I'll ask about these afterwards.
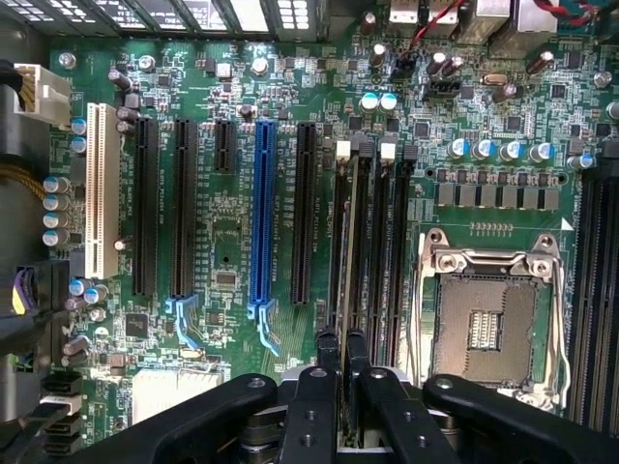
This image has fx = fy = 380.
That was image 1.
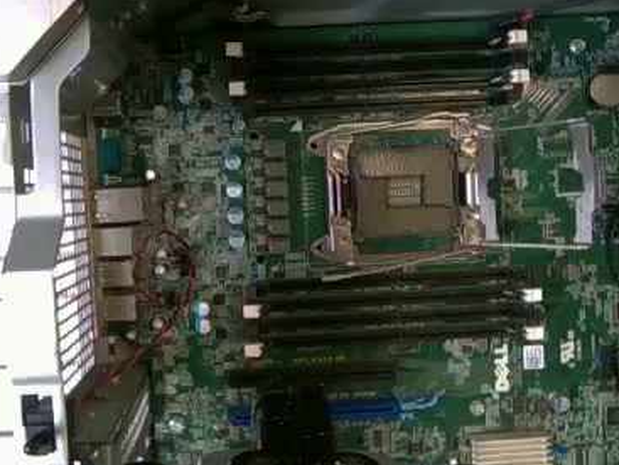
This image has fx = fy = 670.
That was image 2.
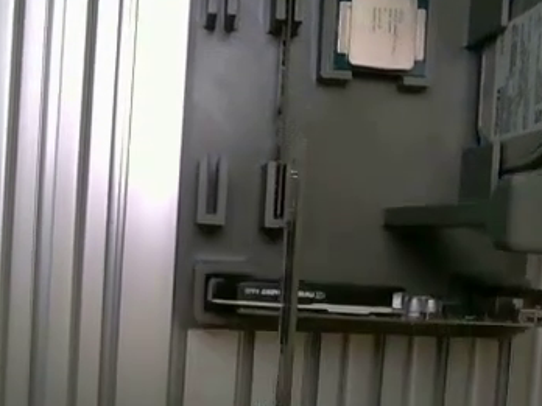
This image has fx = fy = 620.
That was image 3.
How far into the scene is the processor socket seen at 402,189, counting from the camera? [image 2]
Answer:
around 363 mm
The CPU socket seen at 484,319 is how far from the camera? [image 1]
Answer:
around 193 mm
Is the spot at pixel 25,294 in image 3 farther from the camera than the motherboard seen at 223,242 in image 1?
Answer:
yes
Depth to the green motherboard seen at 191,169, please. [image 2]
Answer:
around 353 mm
